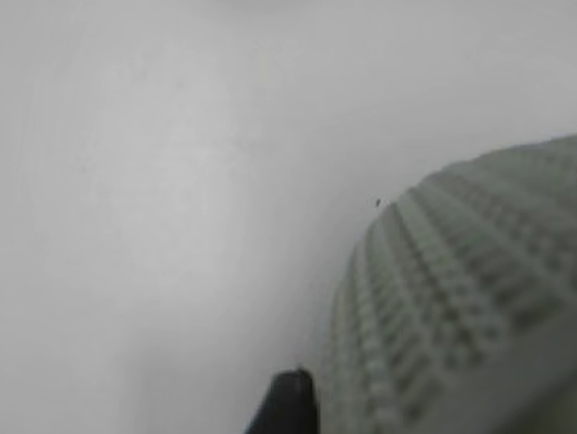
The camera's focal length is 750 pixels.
**The surface at (108, 376) — depth in centimeters?**
24.6 cm

**If I'm looking through this camera, how far away is the surface at (530, 22) in centimeters?**
24.6 cm

**What's the depth of the surface at (188, 385) in this frame in centimeters?**
24.7 cm

**Distance of the surface at (59, 308) from the lens in centimeters?**
24.5 cm

**From the viewpoint of this shot, is the surface at (91, 374) under 10 cm away? Answer yes or no.**
no

**How far is it from the surface at (59, 308) over to the surface at (188, 385) in centimeters?**
4.8 cm

**What's the z-distance of the surface at (228, 320) from the camera in centimeters?**
24.7 cm

